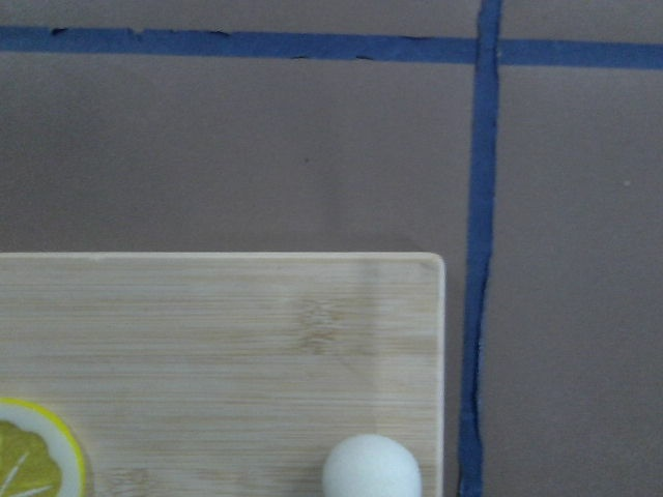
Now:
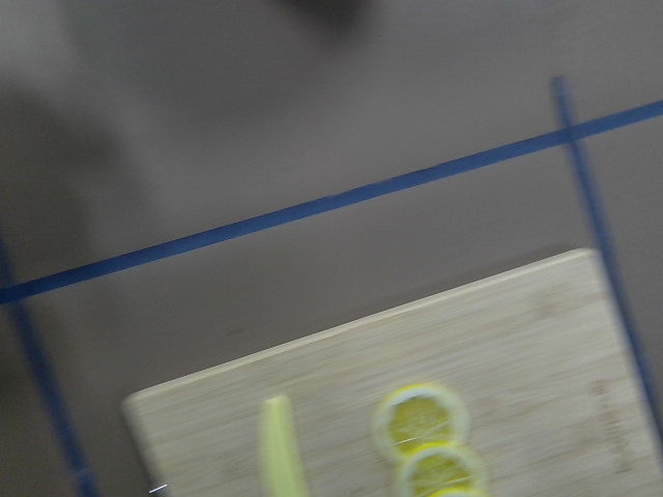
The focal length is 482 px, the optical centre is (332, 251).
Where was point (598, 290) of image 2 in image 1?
[423, 333]
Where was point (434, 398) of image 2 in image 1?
[42, 437]
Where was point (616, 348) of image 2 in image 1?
[428, 459]
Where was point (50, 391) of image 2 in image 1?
out of view
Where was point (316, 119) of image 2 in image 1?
out of view
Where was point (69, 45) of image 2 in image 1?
out of view
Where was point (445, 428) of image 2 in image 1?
out of view
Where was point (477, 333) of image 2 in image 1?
[168, 341]
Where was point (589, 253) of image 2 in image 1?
[428, 259]
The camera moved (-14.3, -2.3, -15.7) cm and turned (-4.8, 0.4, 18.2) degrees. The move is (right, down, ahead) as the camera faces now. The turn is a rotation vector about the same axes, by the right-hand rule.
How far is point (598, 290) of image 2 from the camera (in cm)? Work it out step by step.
In image 1: (423, 333)
Lens distortion: small
With the camera's turn undone = (423, 333) rotated by (4.8, -0.4, -18.2) degrees = (433, 261)
Disparity in x = 433 - 598 = -165 px
Pixels from centre = 433 - 332 = 101 px
Depth = (focal length · move right - pixels from centre · move ahead) / disparity = (482 · (-14.3) - 101 · (-15.7)) / (-165) = (-6892.6 - (-1585.7)) / (-165) = -5306.9 / (-165) = 32.2 cm
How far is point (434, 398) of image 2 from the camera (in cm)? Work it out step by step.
In image 1: (42, 437)
Lens distortion: small
With the camera's turn undone = (42, 437) rotated by (4.8, -0.4, -18.2) degrees = (112, 471)
Disparity in x = 112 - 434 = -322 px
Pixels from centre = 112 - 332 = -220 px
Depth = (focal length · move right - pixels from centre · move ahead) / disparity = (482 · (-14.3) - (-220) · (-15.7)) / (-322) = (-6892.6 - 3454) / (-322) = -10346.6 / (-322) = 32.1 cm
